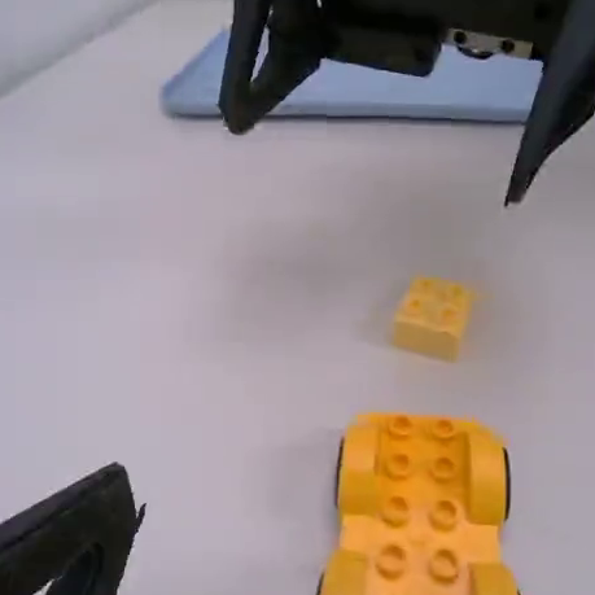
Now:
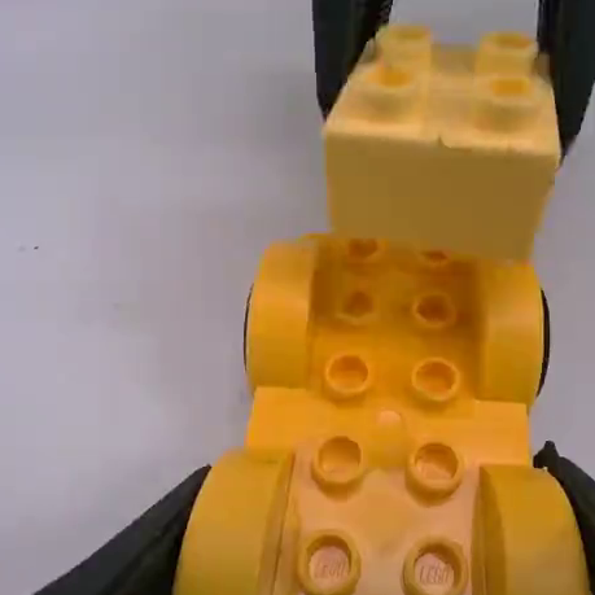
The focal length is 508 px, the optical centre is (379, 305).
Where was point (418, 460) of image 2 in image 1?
[435, 559]
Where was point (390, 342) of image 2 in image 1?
[419, 486]
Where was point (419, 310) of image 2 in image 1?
[435, 467]
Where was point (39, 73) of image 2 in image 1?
[167, 283]
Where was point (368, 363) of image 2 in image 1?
[407, 501]
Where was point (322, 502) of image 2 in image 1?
[383, 582]
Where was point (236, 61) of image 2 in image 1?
[299, 267]
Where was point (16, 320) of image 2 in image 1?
[181, 470]
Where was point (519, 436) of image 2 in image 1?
[492, 545]
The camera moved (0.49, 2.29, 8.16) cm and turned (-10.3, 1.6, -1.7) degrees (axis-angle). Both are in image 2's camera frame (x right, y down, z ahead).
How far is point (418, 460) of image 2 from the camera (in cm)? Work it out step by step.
Match in image 1: (435, 559)
Lens distortion: small
Without the rotation = (435, 559) rotated by (10.3, -1.6, 1.7) degrees = (412, 454)
Shift in x = 412 - 418 = -6 px, too small to triangulate
Estimated depth ~ 8.7 cm
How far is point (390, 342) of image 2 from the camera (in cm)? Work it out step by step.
Match in image 1: (419, 486)
Lens distortion: small
Without the rotation = (419, 486) rotated by (10.3, -1.6, 1.7) degrees = (399, 389)
Shift in y = 389 - 342 = 47 px
Pixels from centre = 389 - 305 = 84 px
Depth = (focal length * move down - pixels from centre * move ahead) / shift = (508 * 2.29 - 84 * 8.16) / 47 = (1163.32 - 685.44) / 47 = 477.88 / 47 = 10.2 cm
